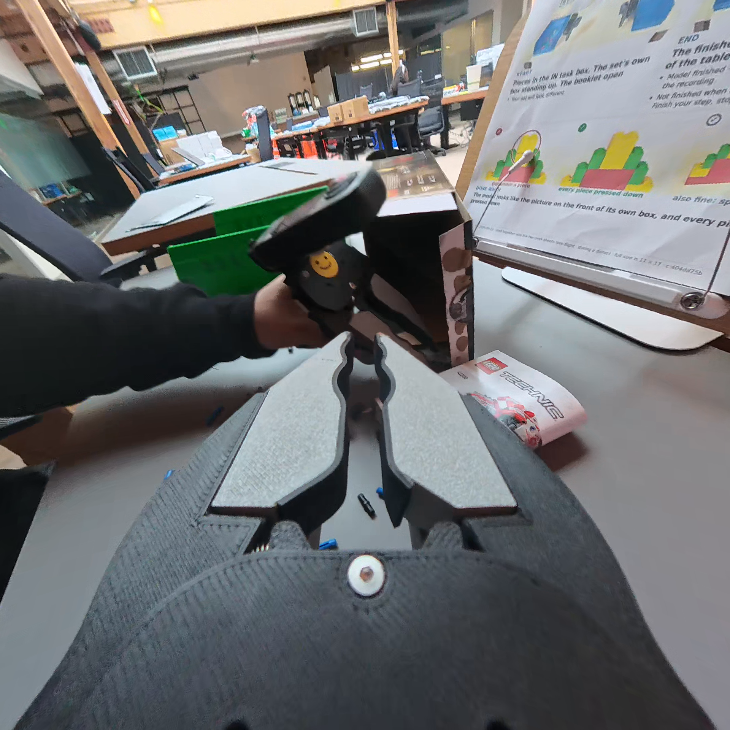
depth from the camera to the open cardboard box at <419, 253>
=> Maybe 340 mm.
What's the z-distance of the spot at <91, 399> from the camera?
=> Its depth is about 384 mm.
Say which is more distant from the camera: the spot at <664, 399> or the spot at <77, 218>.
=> The spot at <77, 218> is farther.
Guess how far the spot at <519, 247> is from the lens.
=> The spot at <519, 247> sits about 310 mm away.
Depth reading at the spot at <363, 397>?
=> Somewhere near 301 mm.
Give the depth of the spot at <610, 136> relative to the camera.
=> Depth: 252 mm.
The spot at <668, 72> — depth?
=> The depth is 224 mm.
